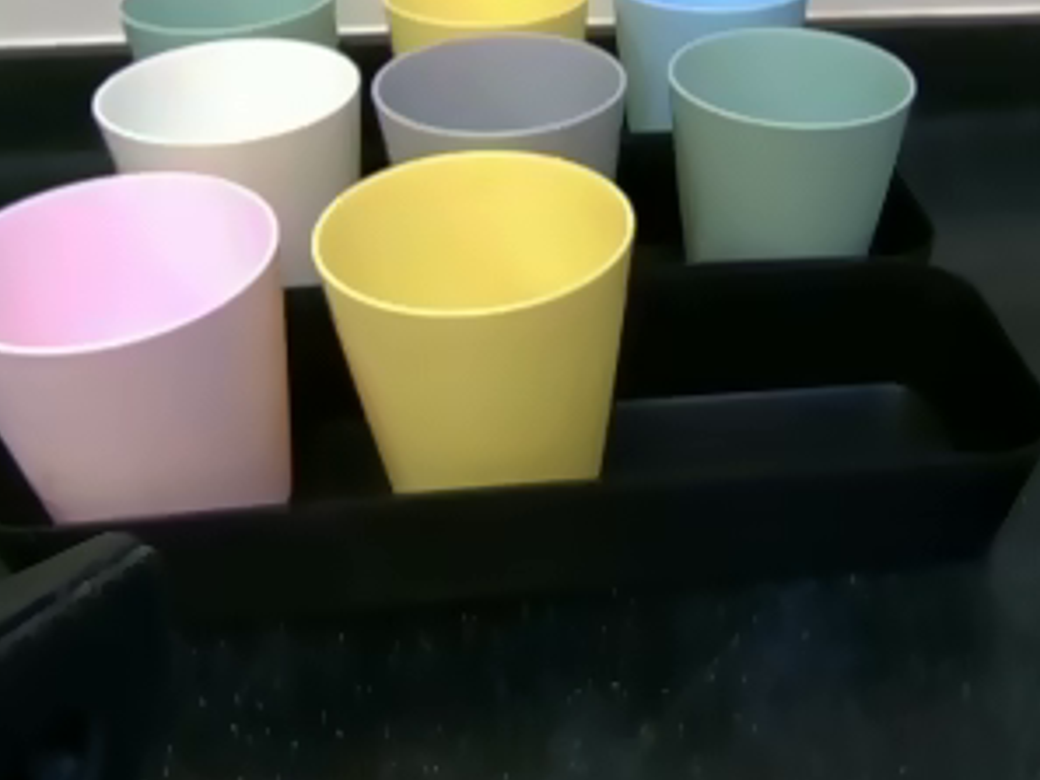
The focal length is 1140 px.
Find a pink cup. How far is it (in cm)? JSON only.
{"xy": [106, 292], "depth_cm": 28.0}
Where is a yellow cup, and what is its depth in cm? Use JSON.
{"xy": [474, 243], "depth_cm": 29.9}
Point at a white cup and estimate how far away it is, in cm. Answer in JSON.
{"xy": [232, 106], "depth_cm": 35.6}
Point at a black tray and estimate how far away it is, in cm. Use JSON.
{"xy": [831, 417], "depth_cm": 34.7}
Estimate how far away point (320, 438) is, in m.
0.336
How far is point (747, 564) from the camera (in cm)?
28.9
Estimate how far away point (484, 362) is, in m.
0.246
